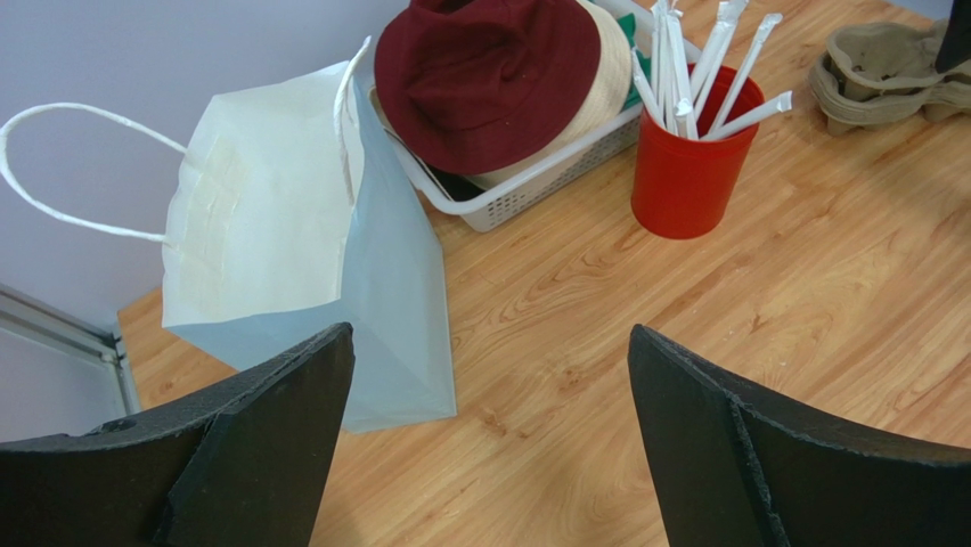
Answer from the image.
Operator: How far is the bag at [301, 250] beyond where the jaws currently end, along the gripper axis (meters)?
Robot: 0.250 meters
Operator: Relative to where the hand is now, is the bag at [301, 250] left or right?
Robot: Left
